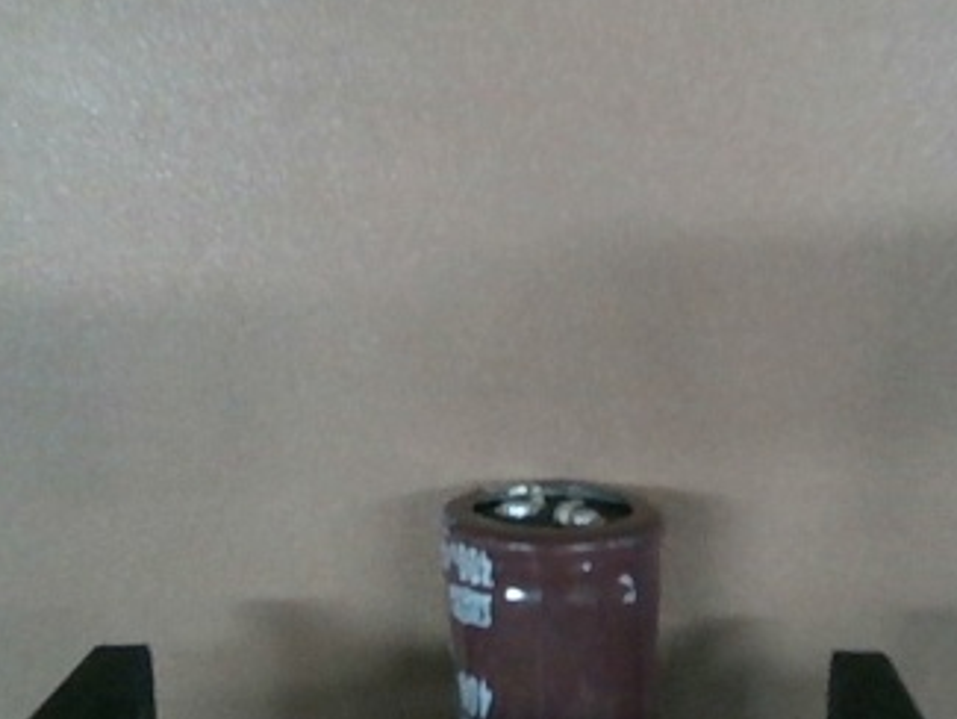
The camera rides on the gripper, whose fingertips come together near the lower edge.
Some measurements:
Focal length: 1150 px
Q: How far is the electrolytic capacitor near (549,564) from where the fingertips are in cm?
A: 3.9 cm
